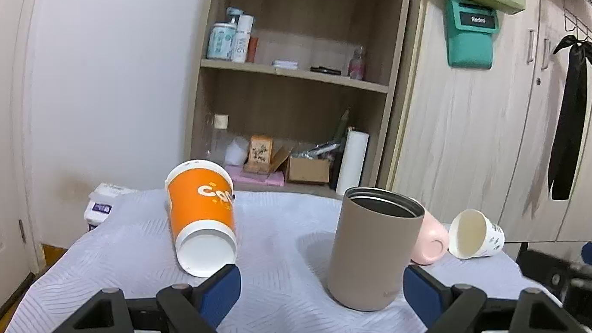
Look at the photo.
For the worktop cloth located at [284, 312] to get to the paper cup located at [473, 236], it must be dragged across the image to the right.
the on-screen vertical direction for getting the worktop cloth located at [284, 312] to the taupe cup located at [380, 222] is up
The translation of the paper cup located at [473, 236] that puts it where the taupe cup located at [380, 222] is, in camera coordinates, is 175 millimeters to the left, 37 millimeters up and 167 millimeters back.
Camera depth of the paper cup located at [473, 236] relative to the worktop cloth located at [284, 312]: farther.
